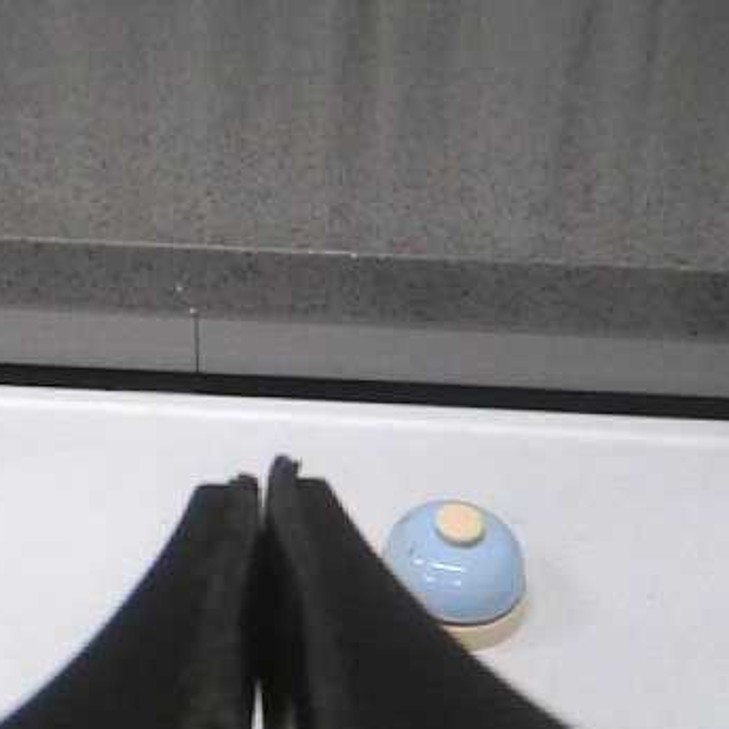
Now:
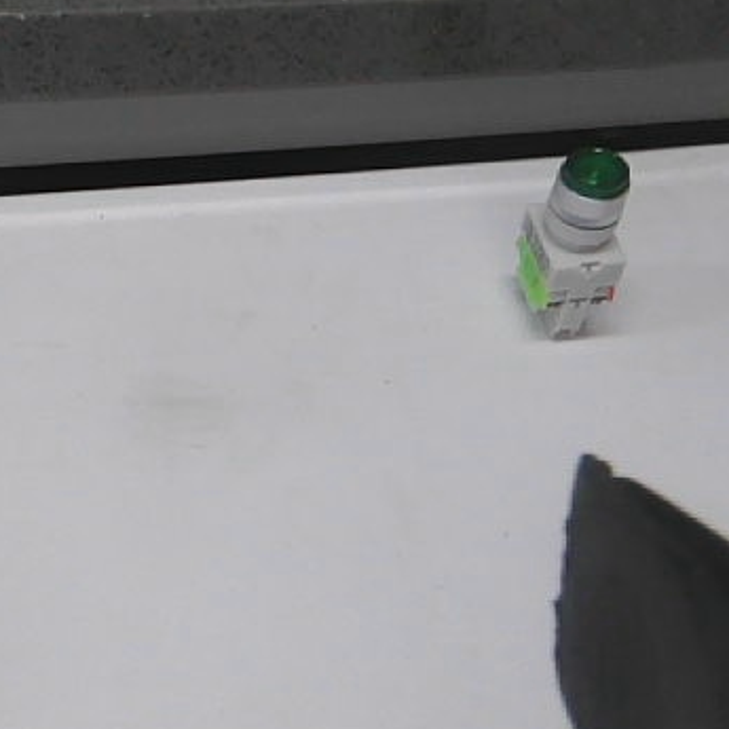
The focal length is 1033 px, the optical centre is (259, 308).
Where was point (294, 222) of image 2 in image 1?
[561, 453]
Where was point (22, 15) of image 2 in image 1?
[355, 254]
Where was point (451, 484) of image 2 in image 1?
[713, 698]
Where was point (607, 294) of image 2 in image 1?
out of view
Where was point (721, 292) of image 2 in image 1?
out of view
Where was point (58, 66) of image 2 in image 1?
[375, 297]
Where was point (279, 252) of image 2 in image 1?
[547, 475]
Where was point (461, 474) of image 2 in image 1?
[724, 691]
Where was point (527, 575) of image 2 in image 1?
out of view
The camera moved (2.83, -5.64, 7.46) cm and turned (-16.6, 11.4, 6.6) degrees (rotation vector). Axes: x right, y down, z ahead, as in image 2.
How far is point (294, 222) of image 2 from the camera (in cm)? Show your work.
Match in image 1: (561, 453)
Lens distortion: small
Corrected for the turn = (561, 453) rotated by (16.6, -11.4, -6.6) degrees = (345, 128)
Disparity in y = 128 - 222 = -94 px
Pixels from centre = 128 - 308 = -180 px
Depth = (focal length * move down - pixels from centre * move ahead) / disparity = (1033 * (-5.64) - (-180) * 7.46) / (-94) = (-5826.12 - (-1342.8)) / (-94) = -4483.32 / (-94) = 47.7 cm
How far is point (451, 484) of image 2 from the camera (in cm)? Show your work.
Match in image 1: (713, 698)
Lens distortion: small
Corrected for the turn = (713, 698) rotated by (16.6, -11.4, -6.6) degrees = (487, 331)
Disparity in y = 331 - 484 = -153 px
Pixels from centre = 331 - 308 = 23 px
Depth = (focal length * move down - pixels from centre * move ahead) / disparity = (1033 * (-5.64) - 23 * 7.46) / (-153) = (-5826.12 - 171.58) / (-153) = -5997.7 / (-153) = 39.2 cm
